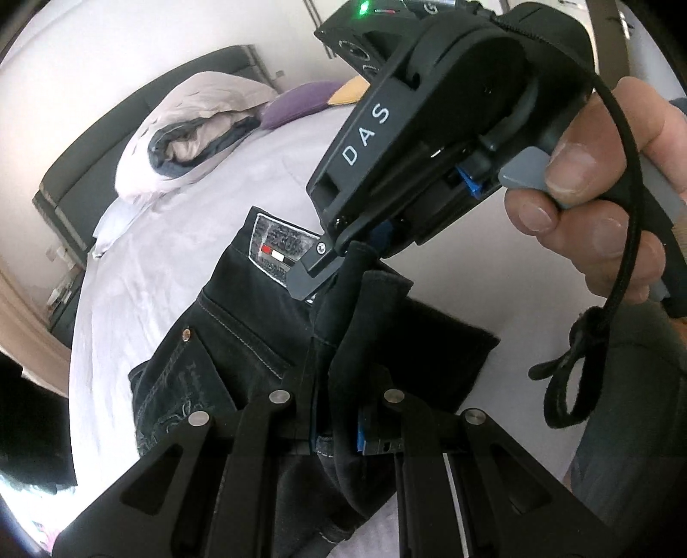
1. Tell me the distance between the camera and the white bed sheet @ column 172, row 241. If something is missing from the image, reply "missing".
I'd say 560 millimeters.
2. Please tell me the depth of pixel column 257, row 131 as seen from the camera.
Its depth is about 954 millimeters.
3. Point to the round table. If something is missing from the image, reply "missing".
missing
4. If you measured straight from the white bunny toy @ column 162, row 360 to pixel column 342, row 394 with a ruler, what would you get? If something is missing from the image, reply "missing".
missing
